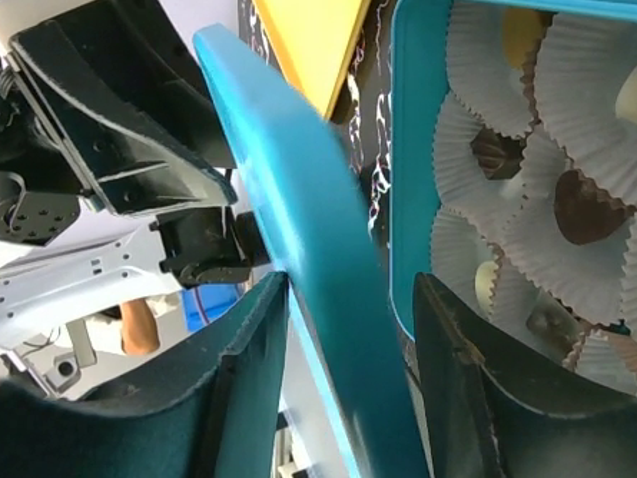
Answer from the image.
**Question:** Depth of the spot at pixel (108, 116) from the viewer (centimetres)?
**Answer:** around 26 centimetres

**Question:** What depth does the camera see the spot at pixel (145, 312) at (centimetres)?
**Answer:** around 186 centimetres

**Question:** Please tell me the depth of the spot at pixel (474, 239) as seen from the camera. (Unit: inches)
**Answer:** around 13 inches

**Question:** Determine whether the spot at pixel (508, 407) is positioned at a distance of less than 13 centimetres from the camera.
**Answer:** yep

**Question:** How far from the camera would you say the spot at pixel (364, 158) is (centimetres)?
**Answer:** around 45 centimetres

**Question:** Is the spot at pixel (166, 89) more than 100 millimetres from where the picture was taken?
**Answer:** yep

